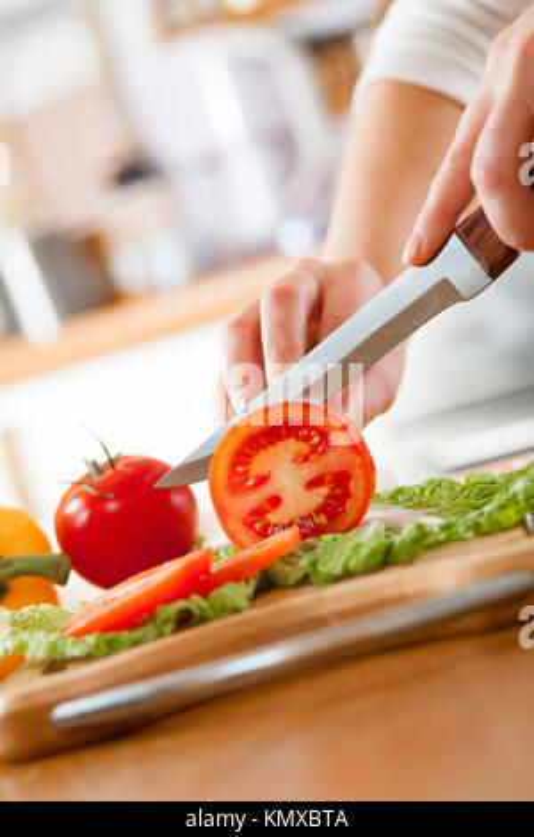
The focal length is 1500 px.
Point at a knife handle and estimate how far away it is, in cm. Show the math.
Location: (485, 244)
Opposite edges: (467, 218), (504, 269)
Size in pixels = √((504 − 467)² + (269 − 218)²) = 63 px
Real size ≈ 2.6 cm
Depth = focal length × real size ÷ size in pixels = 1500 × 2.6 ÷ 63 = 61.9 cm
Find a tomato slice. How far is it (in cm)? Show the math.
Location: (291, 474)
Opposite edges: (210, 488), (371, 458)
Size in pixels = √((371 − 210)² + (488 − 458)²) = 164 px
Real size ≈ 6.8 cm
Depth = focal length × real size ÷ size in pixels = 1500 × 6.8 ÷ 164 = 62.2 cm
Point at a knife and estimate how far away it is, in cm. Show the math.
Location: (374, 330)
Opposite edges: (157, 487), (499, 241)
Size in pixels = √((499 − 157)² + (487 − 241)²) = 421 px
Real size ≈ 17.6 cm
Depth = focal length × real size ÷ size in pixels = 1500 × 17.6 ÷ 421 = 62.7 cm
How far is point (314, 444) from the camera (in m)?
0.628
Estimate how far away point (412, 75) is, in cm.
83.2
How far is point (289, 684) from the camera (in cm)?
52.6
